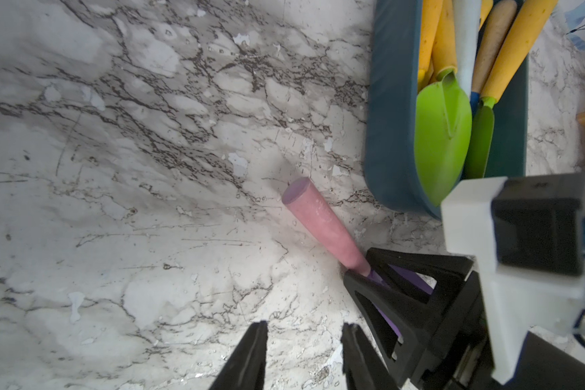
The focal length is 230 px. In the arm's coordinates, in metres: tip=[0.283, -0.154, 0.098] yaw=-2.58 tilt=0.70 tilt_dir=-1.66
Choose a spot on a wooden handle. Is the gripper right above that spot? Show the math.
Wooden handle: pixel (526, 17)
Spot straight below the gripper: (251, 284)
Gap right in the picture: about 0.235 m
Gap up in the picture: about 0.225 m
Picture right, in the arm's axes = (cos(yaw), sin(yaw)) = (cos(-2.58), sin(-2.58)) = (-0.846, -0.533)
Picture up, in the arm's axes = (-sin(yaw), cos(yaw)) = (0.533, -0.846)
Move = gap right * picture right + gap up * picture up = 0.235 * (-0.846, -0.533) + 0.225 * (0.533, -0.846) = (-0.079, -0.316) m
New position = tip + move = (0.283, -0.154) + (-0.079, -0.316) = (0.204, -0.470) m
Length of the move = sqrt((-0.079)^2 + (-0.316)^2) = 0.326 m
Lined up (within 0.02 m)? 0.326 >= 0.02, so no
